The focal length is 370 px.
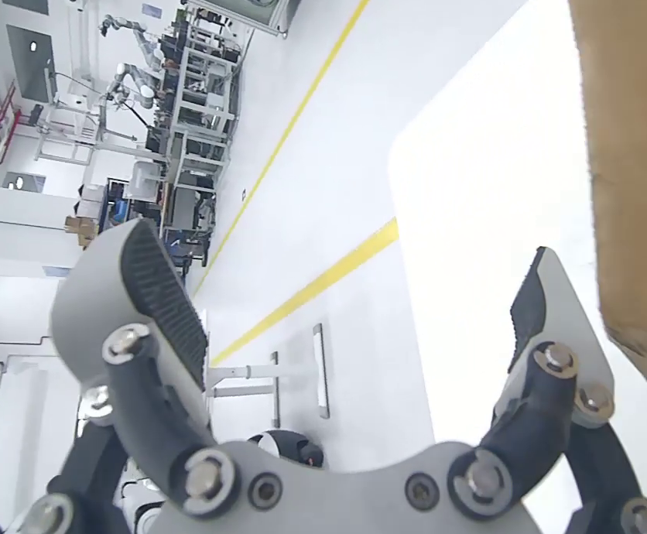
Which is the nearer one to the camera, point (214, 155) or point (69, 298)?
point (69, 298)

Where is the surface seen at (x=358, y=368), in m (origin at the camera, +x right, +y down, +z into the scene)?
(0.160, 0.458, 1.712)

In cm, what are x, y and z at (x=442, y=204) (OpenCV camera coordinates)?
(16.2, -8.4, 49.2)

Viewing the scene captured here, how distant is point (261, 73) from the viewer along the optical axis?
369.6cm

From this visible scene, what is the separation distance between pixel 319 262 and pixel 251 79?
290.1cm

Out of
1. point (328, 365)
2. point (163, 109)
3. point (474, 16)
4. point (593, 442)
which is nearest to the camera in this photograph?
point (593, 442)

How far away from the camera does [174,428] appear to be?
0.07 m

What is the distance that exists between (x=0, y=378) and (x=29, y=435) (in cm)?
108.1

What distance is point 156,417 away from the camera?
0.07 m

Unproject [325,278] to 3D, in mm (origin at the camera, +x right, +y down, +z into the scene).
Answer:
(12, 65, 2072)

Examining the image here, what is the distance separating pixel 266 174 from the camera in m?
3.21

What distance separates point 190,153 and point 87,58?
125.65 inches

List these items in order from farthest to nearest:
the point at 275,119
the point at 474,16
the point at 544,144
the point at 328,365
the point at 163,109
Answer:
the point at 163,109
the point at 275,119
the point at 328,365
the point at 474,16
the point at 544,144

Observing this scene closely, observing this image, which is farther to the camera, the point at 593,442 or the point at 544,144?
the point at 544,144

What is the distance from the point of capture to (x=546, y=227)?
35.6 centimetres

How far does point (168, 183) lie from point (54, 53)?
12.170 feet

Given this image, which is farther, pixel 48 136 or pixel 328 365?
pixel 48 136

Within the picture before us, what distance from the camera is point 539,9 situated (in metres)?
0.36

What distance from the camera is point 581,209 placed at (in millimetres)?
325

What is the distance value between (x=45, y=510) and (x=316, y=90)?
2.66 meters

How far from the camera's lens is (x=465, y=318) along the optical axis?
44.5 cm

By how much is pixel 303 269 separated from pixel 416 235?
1.83 meters

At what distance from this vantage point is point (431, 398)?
0.49 m
